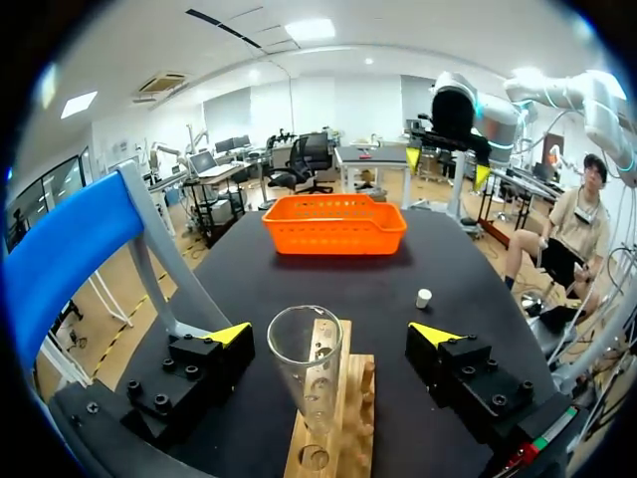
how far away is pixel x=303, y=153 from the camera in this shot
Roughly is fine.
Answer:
242 centimeters
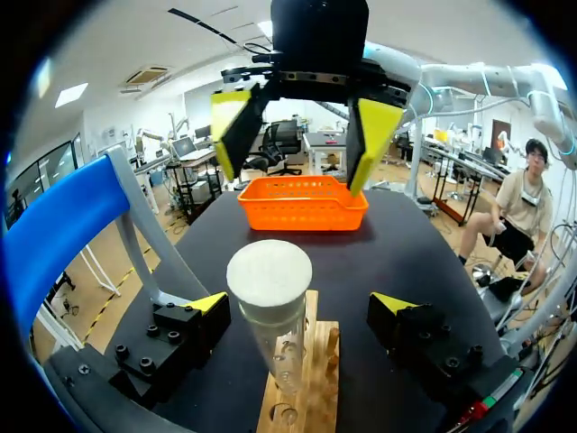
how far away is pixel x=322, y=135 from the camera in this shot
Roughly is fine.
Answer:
217 centimeters
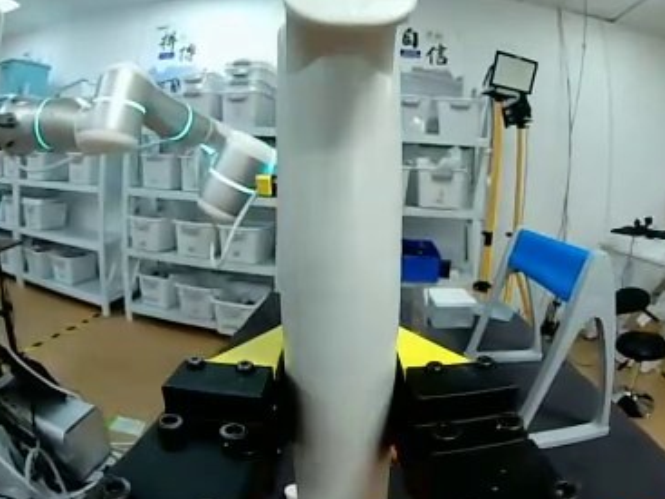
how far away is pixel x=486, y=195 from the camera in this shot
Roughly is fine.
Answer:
203 centimeters
